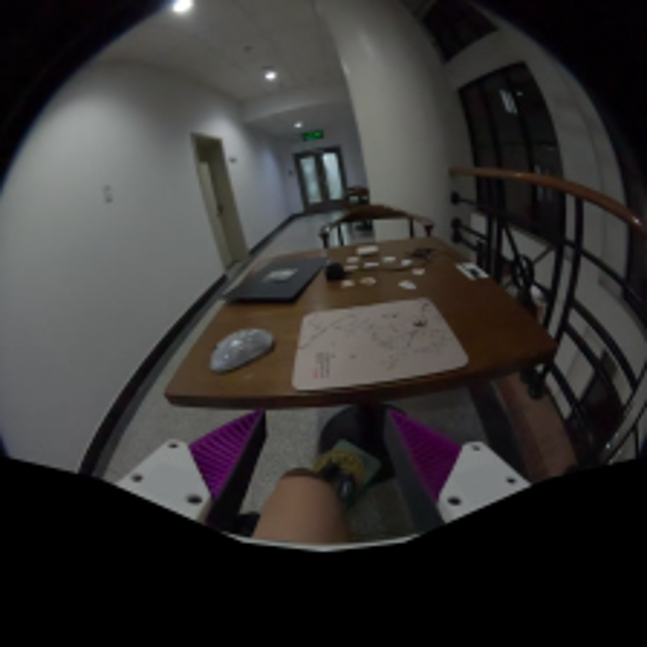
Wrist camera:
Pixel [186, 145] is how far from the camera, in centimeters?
Depth: 204.6 centimeters.
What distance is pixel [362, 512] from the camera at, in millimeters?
Close to 734 millimeters.
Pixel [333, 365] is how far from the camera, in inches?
15.0 inches or so.
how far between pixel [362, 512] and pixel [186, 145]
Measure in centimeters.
roughly 353.8 centimeters
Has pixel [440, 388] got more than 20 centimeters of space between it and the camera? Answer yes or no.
yes
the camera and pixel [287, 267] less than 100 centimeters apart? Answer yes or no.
yes
